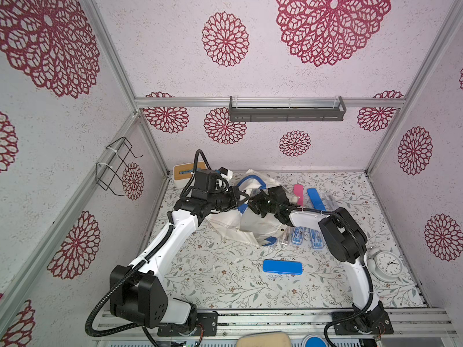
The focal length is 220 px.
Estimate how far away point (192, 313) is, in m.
0.669
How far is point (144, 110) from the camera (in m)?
0.988
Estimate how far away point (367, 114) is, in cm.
101.7
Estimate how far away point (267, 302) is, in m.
0.807
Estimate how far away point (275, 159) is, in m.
1.233
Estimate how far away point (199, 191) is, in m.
0.622
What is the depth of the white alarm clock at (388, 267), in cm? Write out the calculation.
Edges: (386, 282), (391, 252)
Physical span ≈ 12.1 cm
Span in the image = sqrt((391 - 386)^2 + (282 - 252)^2) = 30 px
Depth = focal length * physical span / span in the image = 220 * 12.1 / 30 = 88.7 cm
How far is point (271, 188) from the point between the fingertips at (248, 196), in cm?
10.4
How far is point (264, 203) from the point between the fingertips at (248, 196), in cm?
12.0
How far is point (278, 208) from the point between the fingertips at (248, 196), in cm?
12.4
